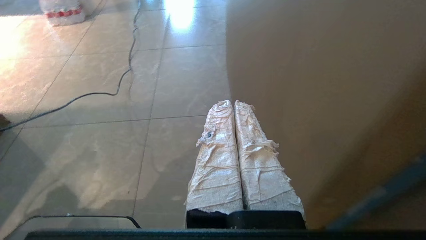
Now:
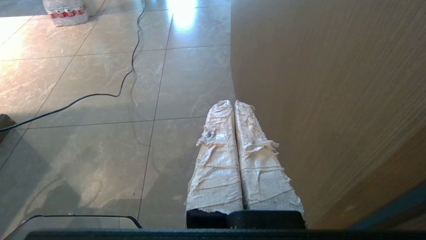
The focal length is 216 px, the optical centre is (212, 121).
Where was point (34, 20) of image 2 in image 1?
[30, 20]
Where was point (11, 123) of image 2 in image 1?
[5, 123]
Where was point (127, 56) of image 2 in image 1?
[124, 55]
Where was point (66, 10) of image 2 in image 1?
[62, 9]
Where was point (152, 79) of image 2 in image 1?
[148, 78]
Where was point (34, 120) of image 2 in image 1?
[30, 120]
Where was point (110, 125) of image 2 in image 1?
[106, 124]
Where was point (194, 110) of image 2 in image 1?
[189, 109]
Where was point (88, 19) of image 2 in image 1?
[85, 19]
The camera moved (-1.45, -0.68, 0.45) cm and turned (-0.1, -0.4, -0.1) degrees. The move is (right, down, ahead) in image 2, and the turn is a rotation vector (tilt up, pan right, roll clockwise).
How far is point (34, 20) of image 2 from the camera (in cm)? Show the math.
Match in image 1: (30, 20)
Lens distortion: small
Without the rotation = (30, 20) rotated by (0.1, 0.4, 0.1) degrees = (33, 20)
Disparity in x = 33 - 34 = -1 px, too small to triangulate
Estimated depth ≈ 179.6 cm
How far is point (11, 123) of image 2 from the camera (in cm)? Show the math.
Match in image 1: (5, 123)
Lens distortion: small
Without the rotation = (5, 123) rotated by (0.1, 0.4, 0.1) degrees = (8, 122)
Disparity in x = 8 - 11 = -3 px, too small to triangulate
Estimated depth ≈ 102.0 cm
